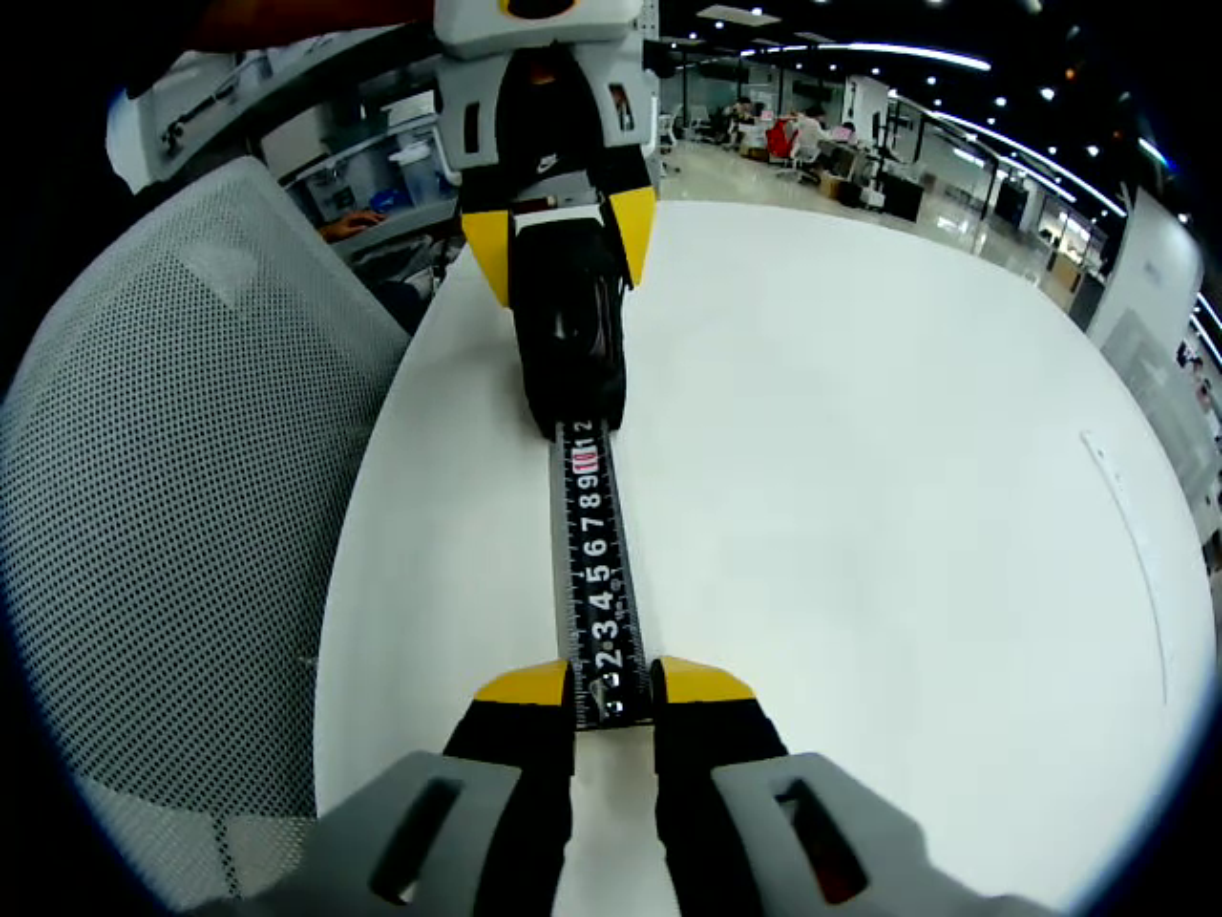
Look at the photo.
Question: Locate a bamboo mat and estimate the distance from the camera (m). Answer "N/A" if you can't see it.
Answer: N/A

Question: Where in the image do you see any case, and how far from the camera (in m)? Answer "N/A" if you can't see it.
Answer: (575, 346), 0.15 meters

